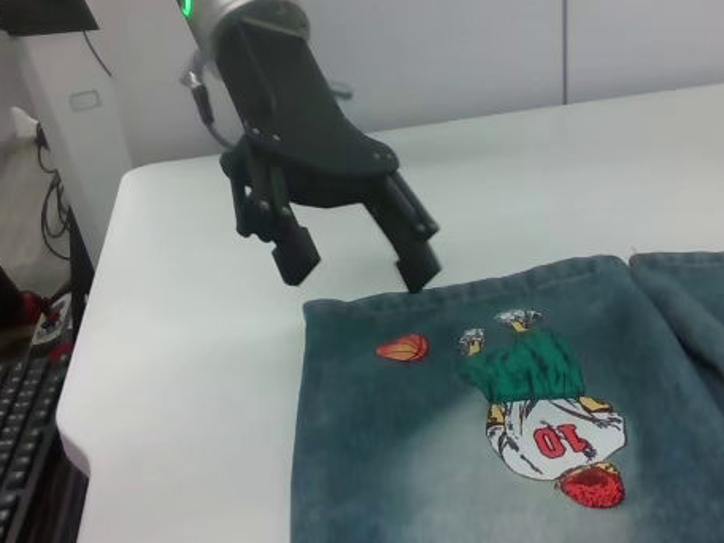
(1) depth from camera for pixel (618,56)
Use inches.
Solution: 32.7 inches
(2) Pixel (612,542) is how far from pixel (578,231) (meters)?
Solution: 0.278 meters
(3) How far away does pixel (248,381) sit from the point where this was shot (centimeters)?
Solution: 49.4 centimeters
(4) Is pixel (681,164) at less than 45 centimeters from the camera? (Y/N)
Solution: N
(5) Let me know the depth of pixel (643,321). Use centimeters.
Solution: 48.3 centimeters
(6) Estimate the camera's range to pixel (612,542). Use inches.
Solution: 14.4 inches
